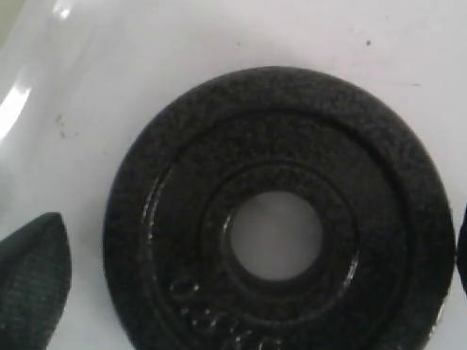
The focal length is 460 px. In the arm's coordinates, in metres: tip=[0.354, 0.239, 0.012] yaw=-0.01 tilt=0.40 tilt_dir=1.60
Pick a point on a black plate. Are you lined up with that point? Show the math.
Black plate: at (278, 224)
Where the gripper would land: (260, 228)
Error right in the image ≈ 0.005 m
Error up in the image ≈ 0.001 m
Image right, in the arm's axes = (cos(yaw), sin(yaw)) = (cos(-0.01), sin(-0.01)) = (1.000, -0.010)
Image up, in the arm's axes = (-sin(yaw), cos(yaw)) = (0.010, 1.000)
Move = error right · image right + error up · image up = 0.005 · (1.000, -0.010) + 0.001 · (0.010, 1.000) = (0.005, 0.001) m
Target = tip + move = (0.354, 0.239) + (0.005, 0.001) = (0.359, 0.240) m
Distance to move = √(0.005² + 0.001²) = 0.005 m
Lined up (within 0.02 m)? 0.005 < 0.02, so yes
